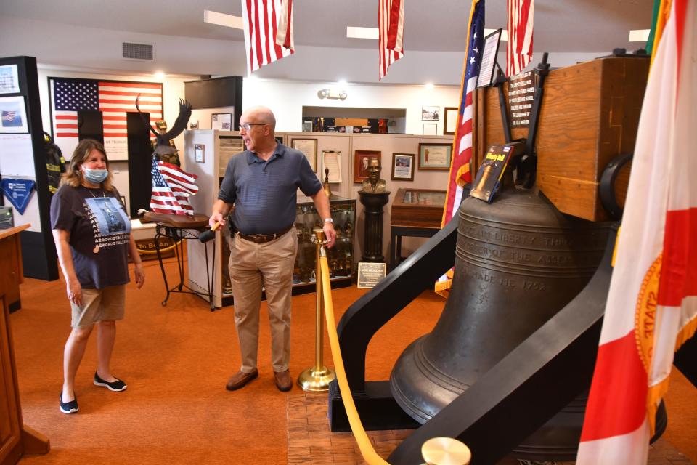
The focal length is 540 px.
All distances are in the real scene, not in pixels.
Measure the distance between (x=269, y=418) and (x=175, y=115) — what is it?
284 inches

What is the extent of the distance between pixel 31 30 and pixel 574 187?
28.3 ft

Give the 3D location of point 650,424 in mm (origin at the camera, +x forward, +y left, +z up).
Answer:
(1179, -659, -419)

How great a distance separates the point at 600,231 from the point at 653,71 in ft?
1.85

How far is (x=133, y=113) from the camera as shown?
8.52 m

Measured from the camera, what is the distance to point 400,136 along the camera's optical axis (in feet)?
21.4

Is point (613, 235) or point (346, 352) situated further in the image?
point (346, 352)

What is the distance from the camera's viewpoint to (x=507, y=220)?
5.05ft

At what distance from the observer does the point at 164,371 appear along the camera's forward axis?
400 centimetres

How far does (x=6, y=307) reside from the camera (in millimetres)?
2816

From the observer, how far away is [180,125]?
6129 millimetres

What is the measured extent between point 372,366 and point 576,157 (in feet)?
10.0

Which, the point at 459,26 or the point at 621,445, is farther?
the point at 459,26

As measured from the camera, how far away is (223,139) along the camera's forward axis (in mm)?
5227

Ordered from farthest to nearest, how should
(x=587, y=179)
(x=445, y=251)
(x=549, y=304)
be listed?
(x=445, y=251) > (x=549, y=304) > (x=587, y=179)

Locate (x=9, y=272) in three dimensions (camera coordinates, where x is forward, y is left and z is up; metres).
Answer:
(3.40, 2.14, -0.25)

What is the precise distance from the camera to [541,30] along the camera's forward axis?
886 cm

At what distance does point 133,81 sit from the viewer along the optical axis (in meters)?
8.91

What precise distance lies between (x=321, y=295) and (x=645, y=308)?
249cm

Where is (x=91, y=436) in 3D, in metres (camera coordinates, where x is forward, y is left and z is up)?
(3.13, 1.48, -1.18)

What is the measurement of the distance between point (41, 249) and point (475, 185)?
584cm

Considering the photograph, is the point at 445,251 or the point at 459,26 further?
the point at 459,26

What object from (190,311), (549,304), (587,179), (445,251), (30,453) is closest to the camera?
(587,179)
